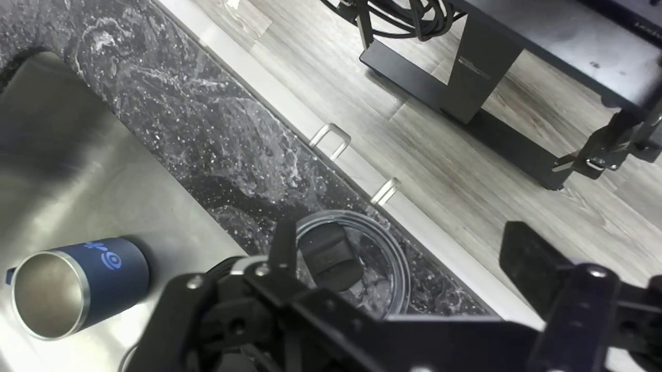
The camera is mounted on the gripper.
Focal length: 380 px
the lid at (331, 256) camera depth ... 0.257 m.
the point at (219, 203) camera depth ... 0.291 m.
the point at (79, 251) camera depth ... 0.396 m.
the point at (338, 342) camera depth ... 0.080 m.
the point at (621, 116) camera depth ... 0.299 m.
